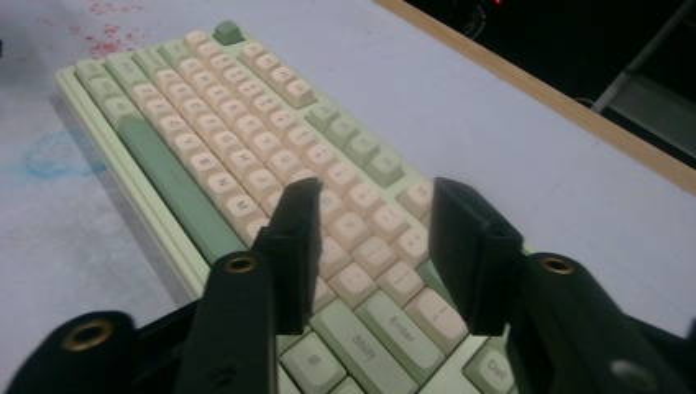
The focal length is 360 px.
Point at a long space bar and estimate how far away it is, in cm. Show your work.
Pixel: (201, 220)
Edge pixels: (163, 198), (191, 178)
Span in pixels = √((191 - 163)² + (198 - 178)²) = 34 px
Actual span ≈ 1.7 cm
Distance = focal length × actual span / span in pixels = 360 × 1.7 / 34 = 18.0 cm
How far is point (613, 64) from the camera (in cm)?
132.5
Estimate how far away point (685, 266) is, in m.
0.258
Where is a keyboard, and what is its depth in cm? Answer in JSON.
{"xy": [214, 127], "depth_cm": 21.6}
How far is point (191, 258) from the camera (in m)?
0.169
